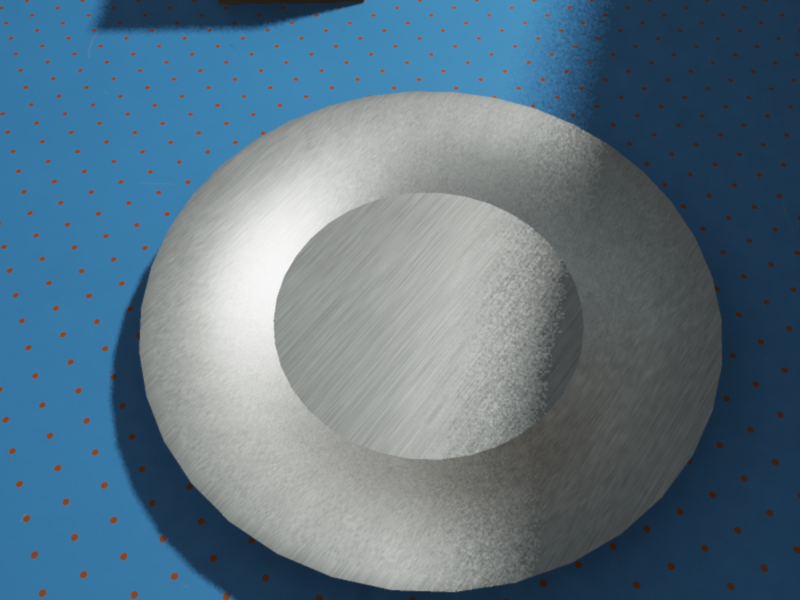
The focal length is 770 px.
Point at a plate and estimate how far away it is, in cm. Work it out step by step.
Pixel: (430, 341)
Endpoints: (140, 342), (721, 342)
Size in the image = 721 - 140 = 581 px
True size ≈ 15.6 cm
Depth = focal length * true size / size in the image = 770 * 15.6 / 581 = 20.7 cm
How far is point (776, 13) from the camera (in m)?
0.298
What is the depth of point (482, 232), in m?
0.239
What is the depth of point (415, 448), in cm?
20.1
